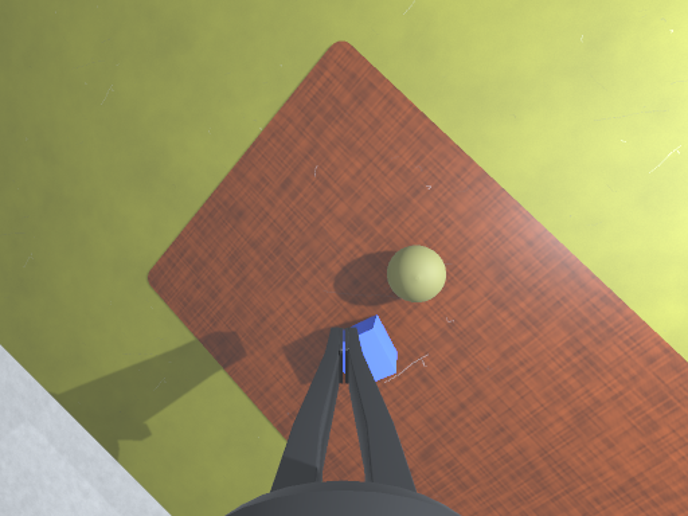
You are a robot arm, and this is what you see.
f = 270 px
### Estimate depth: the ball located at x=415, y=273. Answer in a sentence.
The camera is separated from the ball located at x=415, y=273 by 172 mm.

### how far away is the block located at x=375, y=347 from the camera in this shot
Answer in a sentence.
Looking through the camera, the block located at x=375, y=347 is about 188 mm away.

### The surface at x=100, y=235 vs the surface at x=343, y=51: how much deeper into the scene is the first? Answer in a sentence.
Measured from the camera, the surface at x=100, y=235 sits behind the surface at x=343, y=51 by 63 mm.

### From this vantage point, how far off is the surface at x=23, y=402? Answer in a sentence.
The camera sees the surface at x=23, y=402 at a depth of 1435 mm.

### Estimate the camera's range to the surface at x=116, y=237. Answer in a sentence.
Seen from the camera, the surface at x=116, y=237 lies at a depth of 267 mm.

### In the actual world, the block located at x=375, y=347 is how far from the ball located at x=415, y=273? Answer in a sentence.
The distance separating the block located at x=375, y=347 and the ball located at x=415, y=273 is roughly 59 mm.

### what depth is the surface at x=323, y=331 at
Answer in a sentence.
The distance from the camera to the surface at x=323, y=331 is 230 mm.

